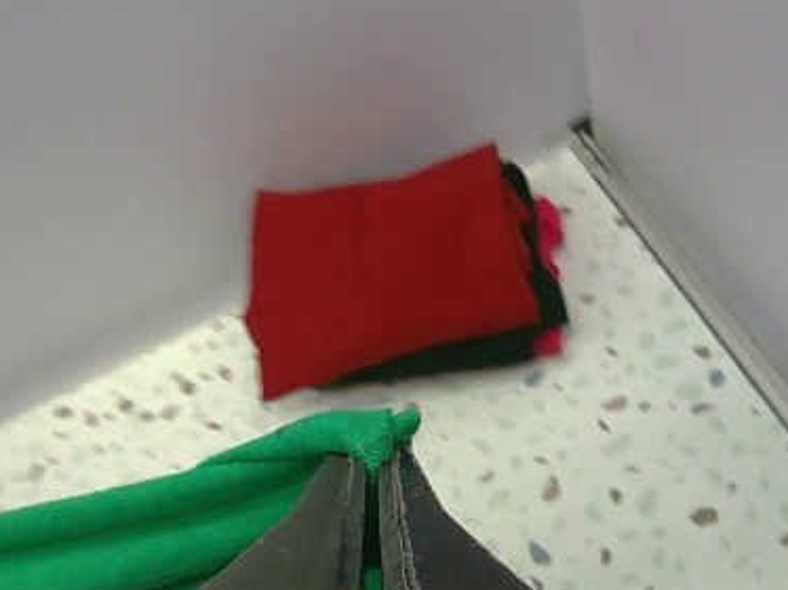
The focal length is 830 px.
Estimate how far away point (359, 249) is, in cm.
72.8
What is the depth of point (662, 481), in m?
0.63
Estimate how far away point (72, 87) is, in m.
0.68
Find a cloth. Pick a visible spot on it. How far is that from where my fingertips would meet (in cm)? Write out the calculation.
Where the fingertips would meet: at (373, 462), depth: about 14.9 cm
Cloth: at (380, 270), depth: about 70.4 cm
Ahead = object depth - fingertip depth = 70.4 - 14.9 = 55.5 cm
Right of the fingertips: about 0.0 cm
Down from the fingertips: about -9.6 cm
Straight-line distance = sqrt(ahead^2 + right^2 + down^2) = sqrt(55.5^2 + 0.0^2 + (-9.6)^2) = 56.3 cm
